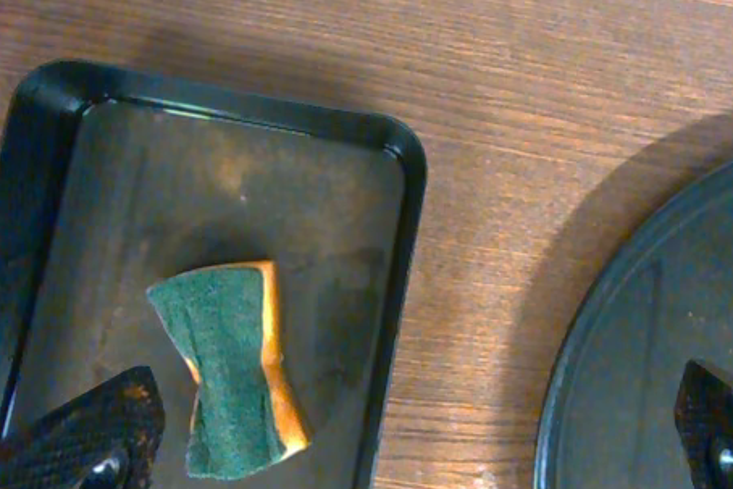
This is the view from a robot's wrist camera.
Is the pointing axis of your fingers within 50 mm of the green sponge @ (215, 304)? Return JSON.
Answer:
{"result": false}
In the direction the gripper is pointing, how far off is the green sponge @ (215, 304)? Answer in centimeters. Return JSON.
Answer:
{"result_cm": 12.3}
